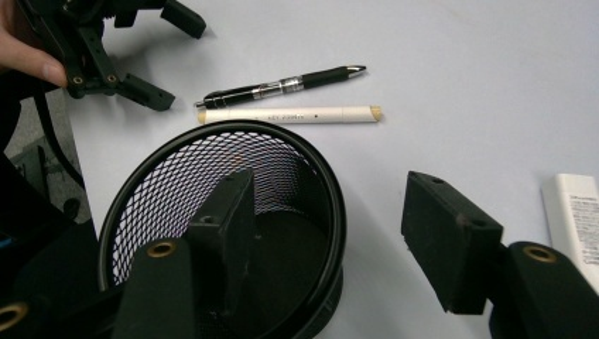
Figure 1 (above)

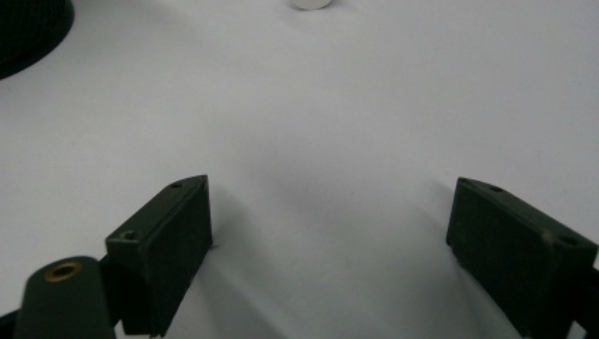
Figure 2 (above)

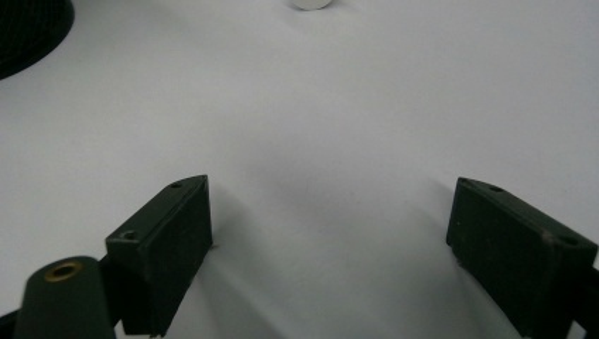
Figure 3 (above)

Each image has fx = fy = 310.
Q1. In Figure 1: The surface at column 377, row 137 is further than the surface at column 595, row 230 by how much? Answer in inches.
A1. 2.8 inches

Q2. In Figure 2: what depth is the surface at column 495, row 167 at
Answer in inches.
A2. 4.5 inches

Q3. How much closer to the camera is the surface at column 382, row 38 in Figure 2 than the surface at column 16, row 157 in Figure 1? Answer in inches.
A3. 39.7 inches

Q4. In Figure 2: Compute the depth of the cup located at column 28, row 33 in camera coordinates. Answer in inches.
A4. 5.5 inches

